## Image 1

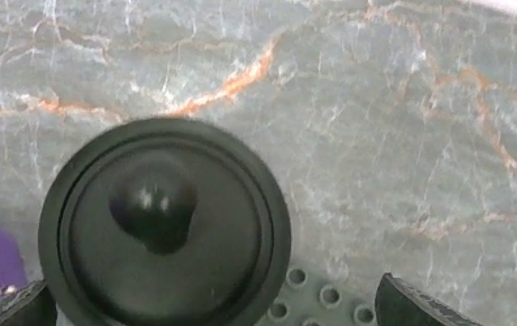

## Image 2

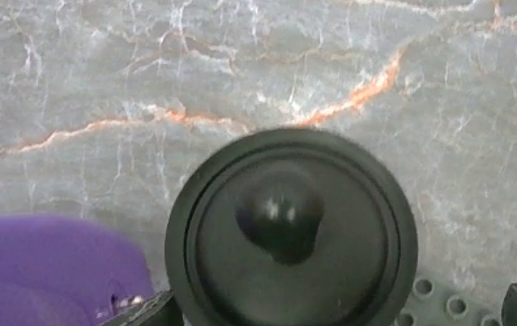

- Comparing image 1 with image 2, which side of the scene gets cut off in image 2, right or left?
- Right
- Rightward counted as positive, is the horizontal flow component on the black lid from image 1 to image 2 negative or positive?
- Positive
